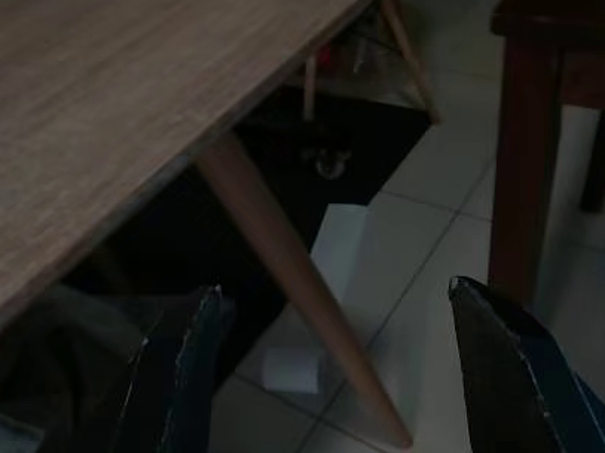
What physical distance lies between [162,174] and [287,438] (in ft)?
2.227

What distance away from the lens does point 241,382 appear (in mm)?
1014

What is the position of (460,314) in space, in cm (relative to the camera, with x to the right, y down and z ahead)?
(2.7, 1.5, 10.7)

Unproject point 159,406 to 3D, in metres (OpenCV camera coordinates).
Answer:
(-0.018, 0.022, 0.075)

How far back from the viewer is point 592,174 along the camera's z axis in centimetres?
112.1

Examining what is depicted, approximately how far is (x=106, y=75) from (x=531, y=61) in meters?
0.312

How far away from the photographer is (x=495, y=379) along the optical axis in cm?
9.0

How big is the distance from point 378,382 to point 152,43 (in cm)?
51.2

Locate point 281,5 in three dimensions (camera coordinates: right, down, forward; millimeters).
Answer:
(-17, -172, 471)

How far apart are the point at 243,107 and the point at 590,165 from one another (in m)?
0.927

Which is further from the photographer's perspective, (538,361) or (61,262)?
(61,262)

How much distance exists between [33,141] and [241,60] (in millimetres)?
147

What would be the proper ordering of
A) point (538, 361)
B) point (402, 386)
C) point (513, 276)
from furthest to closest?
point (402, 386) → point (513, 276) → point (538, 361)

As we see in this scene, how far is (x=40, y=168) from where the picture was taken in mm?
359

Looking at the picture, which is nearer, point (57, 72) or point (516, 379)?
point (516, 379)

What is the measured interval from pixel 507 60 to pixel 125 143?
28.9 cm

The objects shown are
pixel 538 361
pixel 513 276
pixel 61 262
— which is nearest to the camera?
pixel 538 361

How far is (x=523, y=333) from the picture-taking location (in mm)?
87

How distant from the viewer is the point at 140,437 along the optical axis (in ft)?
0.231

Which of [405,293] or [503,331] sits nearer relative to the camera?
[503,331]

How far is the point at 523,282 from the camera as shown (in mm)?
603

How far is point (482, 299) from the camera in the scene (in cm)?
9.9

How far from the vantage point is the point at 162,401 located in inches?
2.97
